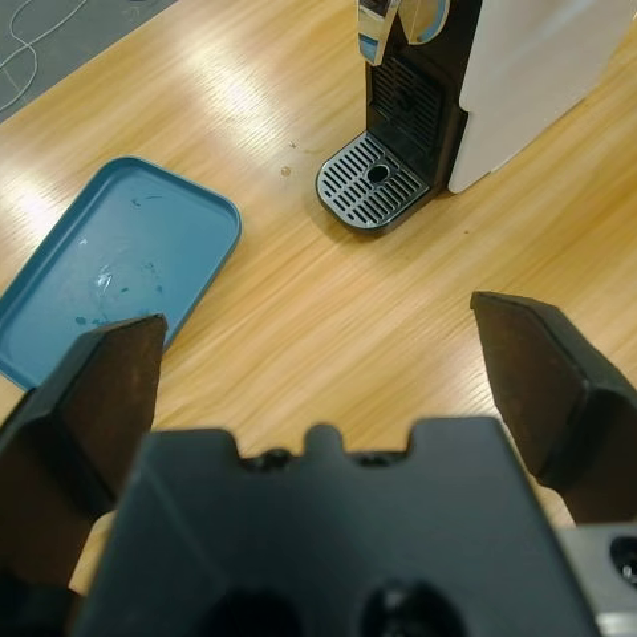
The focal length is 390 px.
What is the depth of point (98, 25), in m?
1.577
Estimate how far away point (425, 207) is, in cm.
35.8
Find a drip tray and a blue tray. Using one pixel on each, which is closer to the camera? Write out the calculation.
Drip tray: at (365, 185), depth: about 34.2 cm
Blue tray: at (143, 239), depth: about 38.0 cm
Depths: 34.2 < 38.0
Answer: drip tray
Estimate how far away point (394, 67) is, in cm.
26.7
